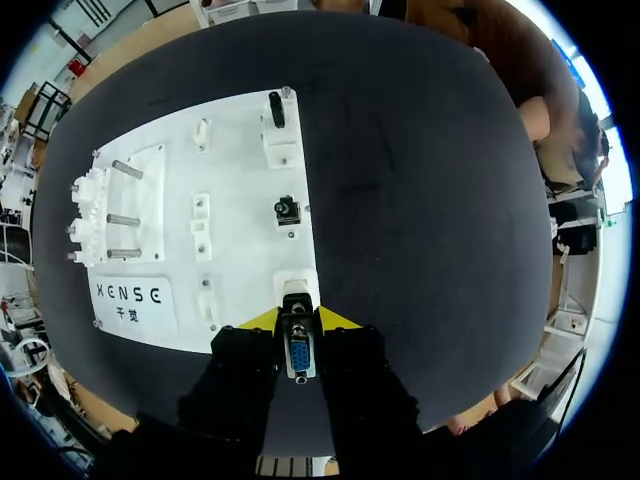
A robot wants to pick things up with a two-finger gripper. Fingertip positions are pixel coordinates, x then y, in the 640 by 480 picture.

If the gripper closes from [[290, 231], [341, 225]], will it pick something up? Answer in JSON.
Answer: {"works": false, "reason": "finger_hits_object"}

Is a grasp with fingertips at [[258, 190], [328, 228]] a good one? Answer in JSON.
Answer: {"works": true}

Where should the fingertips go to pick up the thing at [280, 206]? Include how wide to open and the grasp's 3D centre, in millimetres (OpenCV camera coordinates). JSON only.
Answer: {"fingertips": [[263, 220], [314, 210]], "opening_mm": 41, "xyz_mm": [-15, -14, 165]}

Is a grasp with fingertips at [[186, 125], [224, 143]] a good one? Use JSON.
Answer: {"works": true}

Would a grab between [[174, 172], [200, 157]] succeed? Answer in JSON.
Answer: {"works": false, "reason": "misses"}

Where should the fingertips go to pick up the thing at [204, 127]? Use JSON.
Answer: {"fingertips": [[189, 136], [218, 130]]}

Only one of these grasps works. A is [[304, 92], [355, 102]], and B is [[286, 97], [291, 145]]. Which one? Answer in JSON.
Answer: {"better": "B", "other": "misses"}

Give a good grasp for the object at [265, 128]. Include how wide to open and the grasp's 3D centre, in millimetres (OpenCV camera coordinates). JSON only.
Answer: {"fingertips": [[253, 117], [306, 125]], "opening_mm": 45, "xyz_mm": [-23, -90, 152]}

